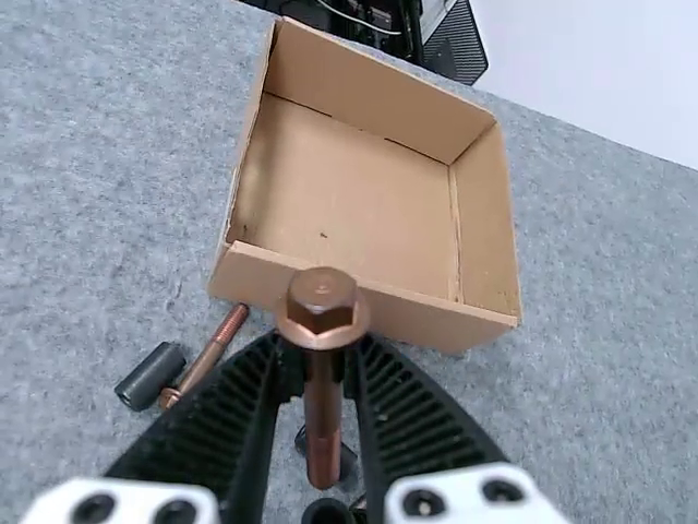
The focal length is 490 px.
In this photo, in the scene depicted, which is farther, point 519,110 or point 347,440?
point 519,110

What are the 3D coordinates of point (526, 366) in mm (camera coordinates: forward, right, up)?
(378, 144, -84)

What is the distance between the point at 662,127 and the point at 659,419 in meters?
0.44

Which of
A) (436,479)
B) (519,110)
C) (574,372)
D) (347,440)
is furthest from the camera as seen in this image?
(519,110)

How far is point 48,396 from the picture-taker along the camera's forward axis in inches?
10.11

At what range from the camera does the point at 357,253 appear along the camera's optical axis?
1.225 feet

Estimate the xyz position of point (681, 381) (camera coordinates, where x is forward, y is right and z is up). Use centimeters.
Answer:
(43.3, 30.1, -11.0)

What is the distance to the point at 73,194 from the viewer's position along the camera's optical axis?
1.039ft

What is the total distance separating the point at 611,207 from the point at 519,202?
116 millimetres

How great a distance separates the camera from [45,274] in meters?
0.29

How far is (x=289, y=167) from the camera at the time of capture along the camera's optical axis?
39.2cm

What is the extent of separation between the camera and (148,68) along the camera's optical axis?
1.277 feet

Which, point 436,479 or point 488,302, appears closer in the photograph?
point 436,479

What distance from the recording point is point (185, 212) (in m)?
0.33

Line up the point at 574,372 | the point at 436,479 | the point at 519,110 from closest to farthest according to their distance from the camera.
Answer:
the point at 436,479 → the point at 574,372 → the point at 519,110

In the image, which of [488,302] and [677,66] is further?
[677,66]

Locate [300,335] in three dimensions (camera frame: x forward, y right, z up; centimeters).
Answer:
(11.4, -0.8, -1.8)

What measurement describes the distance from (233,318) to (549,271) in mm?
289

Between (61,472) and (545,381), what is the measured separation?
1.058ft

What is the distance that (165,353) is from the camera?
273mm

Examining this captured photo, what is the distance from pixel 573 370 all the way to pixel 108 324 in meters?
0.34

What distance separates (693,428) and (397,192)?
315 millimetres

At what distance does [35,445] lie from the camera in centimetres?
24.3
